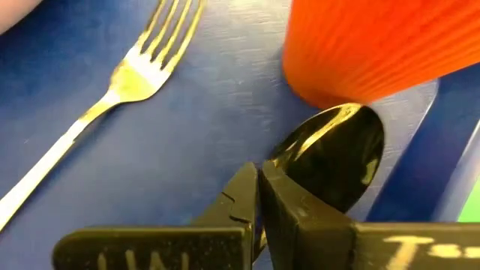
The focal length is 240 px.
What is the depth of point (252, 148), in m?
0.12
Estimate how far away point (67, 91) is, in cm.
12.6
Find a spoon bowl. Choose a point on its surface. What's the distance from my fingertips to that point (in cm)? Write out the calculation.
Where the fingertips would meet: at (262, 175), depth ≈ 10.9 cm
Spoon bowl: at (330, 158), depth ≈ 11.2 cm
Forward = object depth - fingertip depth = 11.2 - 10.9 = 0.3 cm
Right of the fingertips ≈ 3.2 cm
Down from the fingertips ≈ -0.7 cm
Straight-line distance = sqrt(forward^2 + right^2 + down^2) = sqrt(0.3^2 + 3.2^2 + (-0.7)^2) = 3.3 cm
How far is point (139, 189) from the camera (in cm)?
11.4
